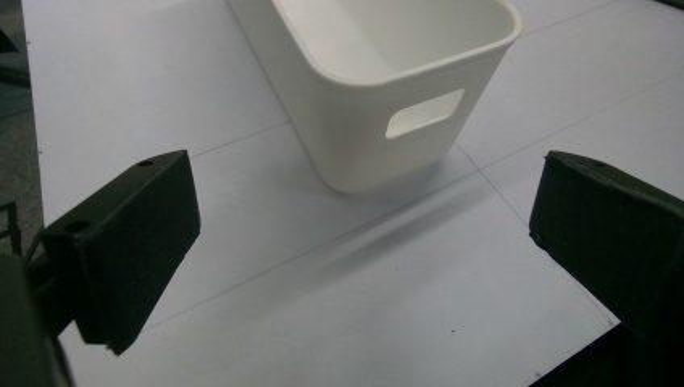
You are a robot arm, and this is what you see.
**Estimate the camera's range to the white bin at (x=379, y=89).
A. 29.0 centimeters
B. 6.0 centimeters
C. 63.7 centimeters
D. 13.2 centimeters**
D. 13.2 centimeters

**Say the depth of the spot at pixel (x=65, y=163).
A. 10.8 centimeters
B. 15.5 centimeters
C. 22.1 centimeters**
C. 22.1 centimeters

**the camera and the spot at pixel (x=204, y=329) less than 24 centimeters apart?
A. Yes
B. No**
A. Yes

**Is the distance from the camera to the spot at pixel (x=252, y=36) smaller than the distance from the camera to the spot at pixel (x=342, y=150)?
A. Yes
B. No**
B. No

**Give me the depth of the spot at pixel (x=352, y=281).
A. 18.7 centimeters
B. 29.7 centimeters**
A. 18.7 centimeters

